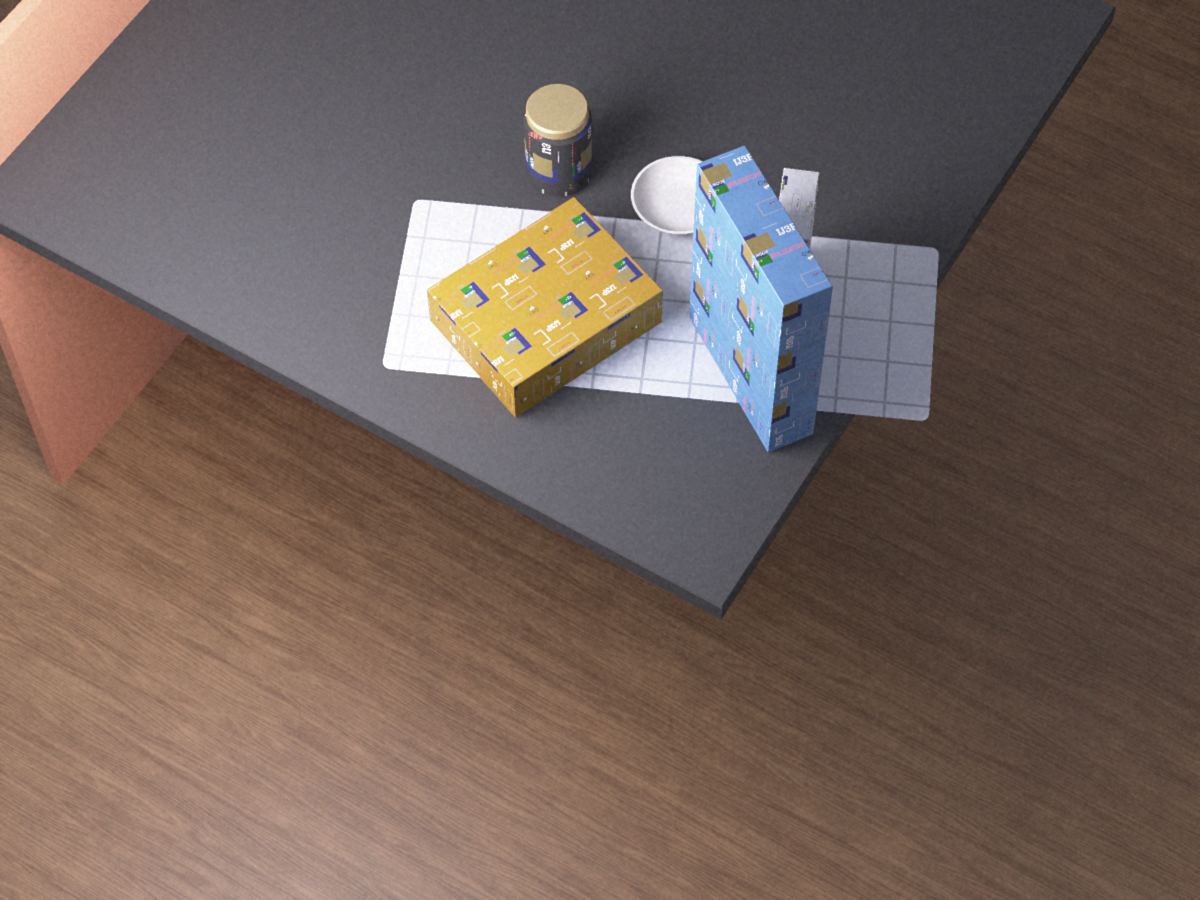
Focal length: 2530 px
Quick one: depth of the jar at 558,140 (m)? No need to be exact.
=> 2.9 m.
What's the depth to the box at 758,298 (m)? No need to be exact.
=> 2.6 m.
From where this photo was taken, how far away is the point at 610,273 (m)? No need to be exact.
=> 2.8 m.
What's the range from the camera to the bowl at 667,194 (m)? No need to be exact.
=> 3.0 m.
